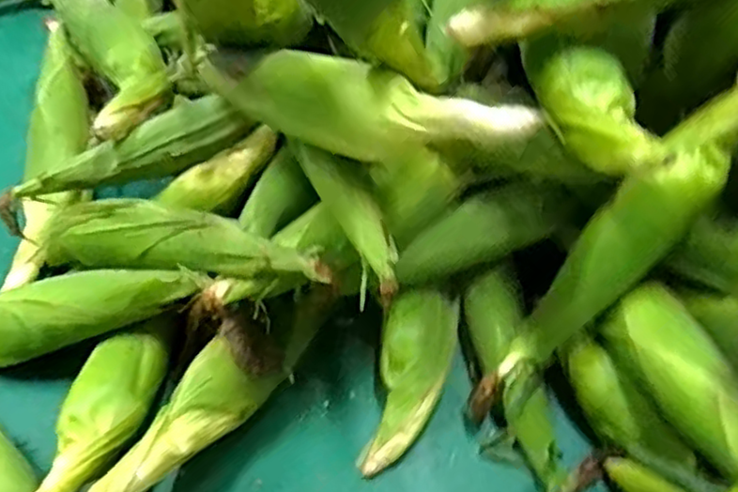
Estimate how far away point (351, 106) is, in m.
0.475
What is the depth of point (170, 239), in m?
0.548
